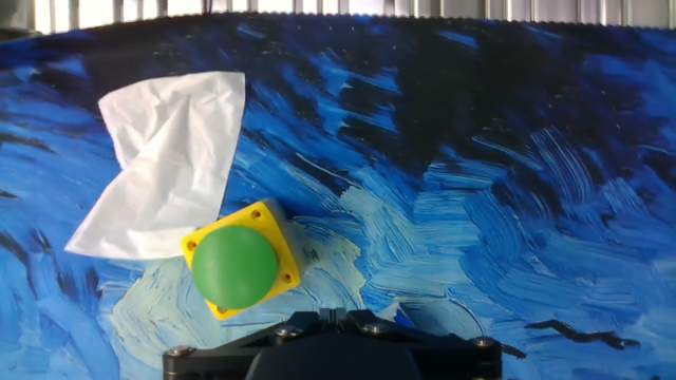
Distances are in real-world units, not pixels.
pixel 578,106 ↔ pixel 625,166 distance: 64 mm
pixel 489,229 distance from viewpoint: 408 mm
pixel 100,309 observed depth: 418 mm
pixel 578,106 distance to camera: 404 mm
depth of pixel 551,138: 405 mm
